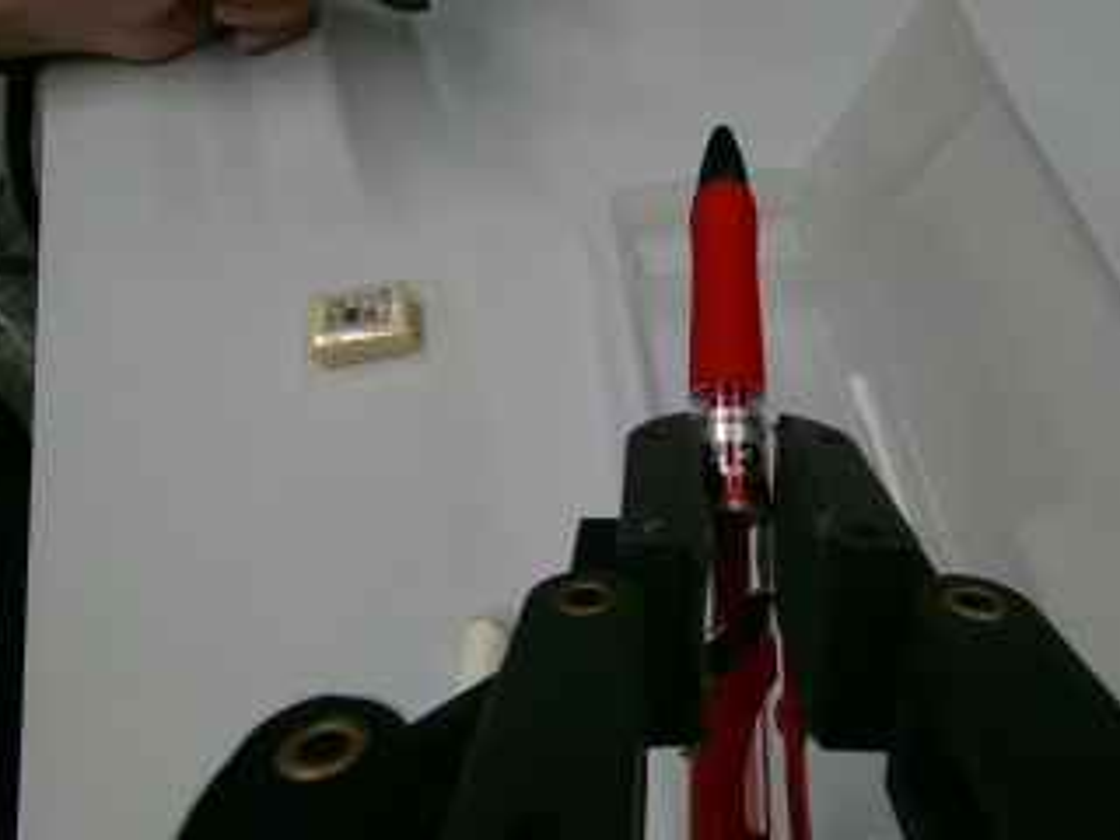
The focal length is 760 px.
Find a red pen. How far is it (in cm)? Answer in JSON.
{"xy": [726, 761], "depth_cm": 8.2}
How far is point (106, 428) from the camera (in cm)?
24.8
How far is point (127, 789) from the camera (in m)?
0.195
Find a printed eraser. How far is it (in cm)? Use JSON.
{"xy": [362, 320], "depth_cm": 25.2}
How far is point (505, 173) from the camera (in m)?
0.303
